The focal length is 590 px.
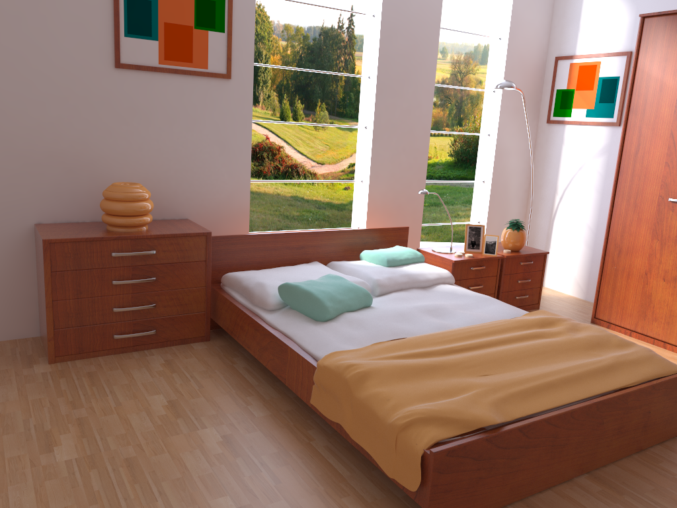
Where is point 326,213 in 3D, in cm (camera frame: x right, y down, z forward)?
(-12, -43, 631)

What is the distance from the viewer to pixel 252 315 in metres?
2.89

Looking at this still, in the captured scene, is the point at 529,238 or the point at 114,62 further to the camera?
the point at 529,238

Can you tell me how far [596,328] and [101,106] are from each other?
9.04 ft

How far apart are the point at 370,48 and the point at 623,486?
3.02 m

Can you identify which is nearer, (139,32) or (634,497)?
(634,497)

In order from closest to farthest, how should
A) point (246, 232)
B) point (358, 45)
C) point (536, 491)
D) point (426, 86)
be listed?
point (536, 491), point (246, 232), point (426, 86), point (358, 45)

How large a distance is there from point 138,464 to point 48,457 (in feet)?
1.06

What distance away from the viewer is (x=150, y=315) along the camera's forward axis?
3064mm

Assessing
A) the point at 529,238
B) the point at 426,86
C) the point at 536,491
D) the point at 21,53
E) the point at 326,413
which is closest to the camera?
the point at 536,491

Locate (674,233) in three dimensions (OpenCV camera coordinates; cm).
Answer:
(201, -12, 351)

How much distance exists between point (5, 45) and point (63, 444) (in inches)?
75.5

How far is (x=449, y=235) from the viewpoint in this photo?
6743 millimetres

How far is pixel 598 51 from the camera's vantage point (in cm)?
435

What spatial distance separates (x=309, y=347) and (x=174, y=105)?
1.68 metres

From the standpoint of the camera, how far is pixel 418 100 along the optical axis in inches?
164

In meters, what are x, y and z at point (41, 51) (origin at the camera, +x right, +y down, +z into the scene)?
(-1.47, -1.00, 2.90)

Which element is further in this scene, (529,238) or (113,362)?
(529,238)

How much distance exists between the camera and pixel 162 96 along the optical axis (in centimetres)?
325

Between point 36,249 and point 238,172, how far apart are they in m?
1.20

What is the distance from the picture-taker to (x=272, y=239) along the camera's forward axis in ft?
11.5

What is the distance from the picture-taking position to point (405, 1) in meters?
3.93

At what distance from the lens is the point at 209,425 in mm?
2380
